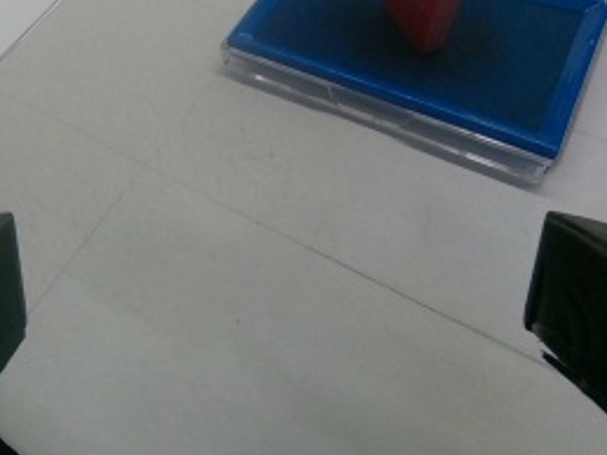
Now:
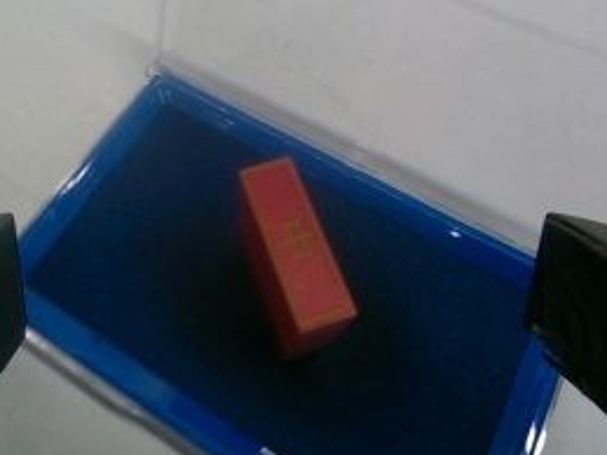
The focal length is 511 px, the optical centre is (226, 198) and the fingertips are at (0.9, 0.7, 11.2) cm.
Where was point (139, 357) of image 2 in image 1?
[332, 62]
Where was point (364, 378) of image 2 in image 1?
[471, 57]
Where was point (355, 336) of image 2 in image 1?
[460, 40]
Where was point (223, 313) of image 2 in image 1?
[377, 37]
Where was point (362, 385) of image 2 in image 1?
[470, 61]
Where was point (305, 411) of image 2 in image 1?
[437, 74]
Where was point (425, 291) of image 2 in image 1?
[503, 16]
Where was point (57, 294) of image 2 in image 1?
[273, 40]
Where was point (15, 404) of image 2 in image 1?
[254, 125]
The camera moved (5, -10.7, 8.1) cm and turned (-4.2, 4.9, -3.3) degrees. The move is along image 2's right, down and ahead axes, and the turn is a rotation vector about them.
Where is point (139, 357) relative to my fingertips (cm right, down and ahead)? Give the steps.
Match in image 1: (332, 62)
Lens distortion: small
Without the rotation = (332, 62) rotated by (4.2, -4.9, 3.3) degrees = (298, 29)
Disparity in y = 29 - 357 = -328 px
Pixels from centre = 29 - 198 = -169 px
Depth = (focal length × move down - pixels from centre × move ahead) / disparity = (511 × (-10.7) - (-169) × 8.1) / (-328) = (-5467.7 - (-1368.9)) / (-328) = -4098.8 / (-328) = 12.5 cm
Right of the camera = (x - centre x) × depth / focal length = (139 - 226) × 12.5 / 511 = -2.1 cm
Down from the camera = (y - centre y) × depth / focal length = (357 - 198) × 12.5 / 511 = 3.9 cm
Offset = (right, down, depth) - fingertips = (-2.1, 3.9, 12.5) - (0.9, 0.7, 11.2) = (-3.0, 3.2, 1.3) cm
Between the fingers? no
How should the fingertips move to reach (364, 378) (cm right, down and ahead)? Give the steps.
Match in image 1: (471, 57)
Lens distortion: small
Without the rotation = (471, 57) rotated by (4.2, -4.9, 3.3) degrees = (432, 35)
Disparity in y = 35 - 378 = -343 px
Pixels from centre = 35 - 198 = -163 px
Depth = (focal length × move down - pixels from centre × move ahead) / disparity = (511 × (-10.7) - (-163) × 8.1) / (-343) = (-5467.7 - (-1320.3)) / (-343) = -4147.4 / (-343) = 12.1 cm
Right of the camera = (x - centre x) × depth / focal length = (364 - 226) × 12.1 / 511 = 3.3 cm
Down from the camera = (y - centre y) × depth / focal length = (378 - 198) × 12.1 / 511 = 4.3 cm
Offset = (right, down, depth) - fingertips = (3.3, 4.3, 12.1) - (0.9, 0.7, 11.2) = (2.4, 3.6, 0.9) cm
Between the fingers? no
